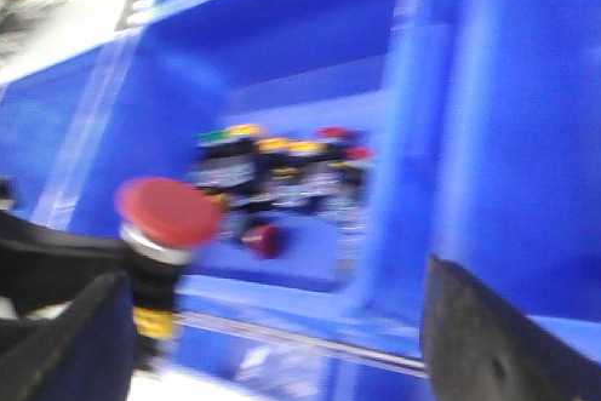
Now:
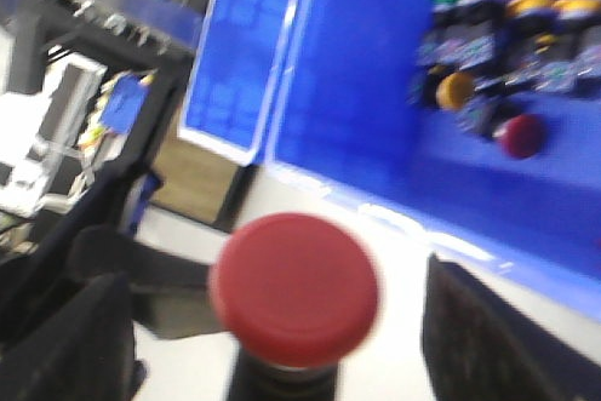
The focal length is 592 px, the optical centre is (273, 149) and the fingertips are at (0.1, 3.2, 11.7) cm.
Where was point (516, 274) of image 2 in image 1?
[266, 303]
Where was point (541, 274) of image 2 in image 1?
[283, 300]
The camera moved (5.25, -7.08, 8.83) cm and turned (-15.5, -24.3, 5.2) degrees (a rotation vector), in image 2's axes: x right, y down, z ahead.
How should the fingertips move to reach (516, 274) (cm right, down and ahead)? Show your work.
In image 1: (266, 303)
Lens distortion: small
Corrected for the turn = (266, 303) rotated by (15.5, 24.3, -5.2) degrees = (537, 132)
Shift in y = 132 - 274 = -142 px
Pixels from centre = 132 - 149 = -17 px
Depth = (focal length * move down - pixels from centre * move ahead) / shift = (592 * (-7.08) - (-17) * 8.83) / (-142) = (-4191.36 - (-150.11)) / (-142) = -4041.25 / (-142) = 28.5 cm
Right of the camera: about 11.6 cm
Down from the camera: about 5.9 cm
From the fingertips = (right, down, depth) - fingertips = (11.6, 5.9, 28.5) - (0.1, 3.2, 11.7) = (11.5, 2.7, 16.8) cm
If I closed now, would that point be between the fingertips? no
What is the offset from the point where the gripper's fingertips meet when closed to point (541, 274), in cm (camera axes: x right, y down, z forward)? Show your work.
In image 1: (283, 300)
Lens distortion: small
Corrected for the turn = (283, 300) rotated by (15.5, 24.3, -5.2) degrees = (557, 128)
Shift in y = 128 - 274 = -146 px
Pixels from centre = 128 - 149 = -21 px
Depth = (focal length * move down - pixels from centre * move ahead) / shift = (592 * (-7.08) - (-21) * 8.83) / (-146) = (-4191.36 - (-185.43)) / (-146) = -4005.93 / (-146) = 27.4 cm
Right of the camera = (x - centre x) * depth / focal length = (541 - 273) * 27.4 / 592 = 12.4 cm
Down from the camera = (y - centre y) * depth / focal length = (274 - 149) * 27.4 / 592 = 5.8 cm
From the fingertips = (right, down, depth) - fingertips = (12.4, 5.8, 27.4) - (0.1, 3.2, 11.7) = (12.3, 2.6, 15.7) cm
If I closed now, would that point be between the fingertips? no
